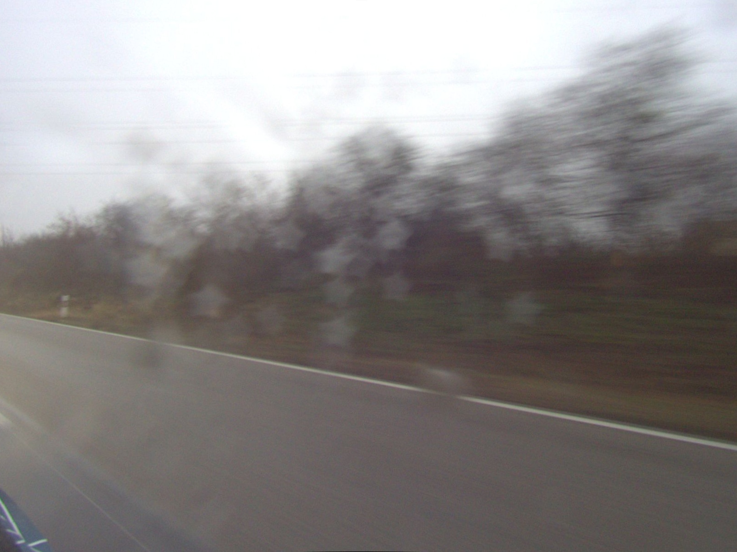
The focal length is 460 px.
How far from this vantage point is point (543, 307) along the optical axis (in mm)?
9110

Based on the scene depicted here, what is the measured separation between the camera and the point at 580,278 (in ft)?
30.8

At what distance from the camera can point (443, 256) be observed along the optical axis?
38.5 ft

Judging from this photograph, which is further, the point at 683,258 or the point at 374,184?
the point at 374,184

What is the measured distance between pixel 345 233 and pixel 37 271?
3216 cm

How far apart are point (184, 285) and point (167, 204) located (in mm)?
7499

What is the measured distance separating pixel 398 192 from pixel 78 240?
2558 centimetres

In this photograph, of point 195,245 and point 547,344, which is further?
point 195,245

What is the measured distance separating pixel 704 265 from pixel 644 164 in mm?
2113

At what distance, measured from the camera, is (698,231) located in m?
8.87

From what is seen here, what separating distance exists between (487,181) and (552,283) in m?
3.08

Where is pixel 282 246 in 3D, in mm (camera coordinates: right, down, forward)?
(-2930, -968, 15628)

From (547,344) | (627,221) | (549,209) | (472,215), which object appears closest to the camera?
(547,344)

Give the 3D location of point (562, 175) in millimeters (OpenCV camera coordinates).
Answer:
(4118, -2083, 9800)

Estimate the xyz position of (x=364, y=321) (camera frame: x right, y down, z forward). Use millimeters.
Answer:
(-94, 1102, 11351)

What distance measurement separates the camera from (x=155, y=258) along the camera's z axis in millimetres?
21870

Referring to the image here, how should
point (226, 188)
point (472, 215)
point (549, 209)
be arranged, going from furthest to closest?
point (226, 188) > point (472, 215) > point (549, 209)

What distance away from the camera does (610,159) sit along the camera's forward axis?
30.4ft

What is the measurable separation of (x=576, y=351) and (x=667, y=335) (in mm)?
1385

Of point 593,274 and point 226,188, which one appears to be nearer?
point 593,274

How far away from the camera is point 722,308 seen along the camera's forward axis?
752cm

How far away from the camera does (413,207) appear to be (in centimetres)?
1378

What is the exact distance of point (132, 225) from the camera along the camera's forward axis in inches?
960
